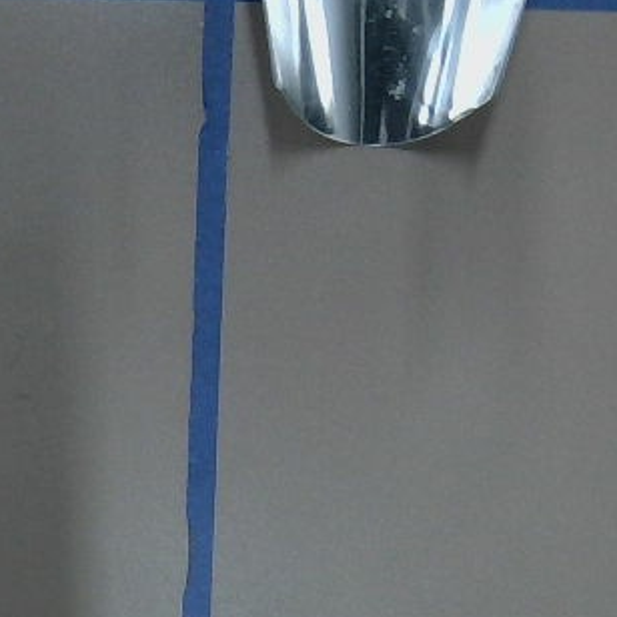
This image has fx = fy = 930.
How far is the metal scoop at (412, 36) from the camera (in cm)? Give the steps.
True size ≈ 7.3 cm
Edge pixels: (269, 36), (513, 36)
Size in pixels = 513 − 269 = 244 px
Distance from the camera = focal length × true size ÷ size in pixels = 930 × 7.3 ÷ 244 = 27.8 cm
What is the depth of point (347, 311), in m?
0.312
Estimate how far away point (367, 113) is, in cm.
28.7
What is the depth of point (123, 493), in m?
0.321
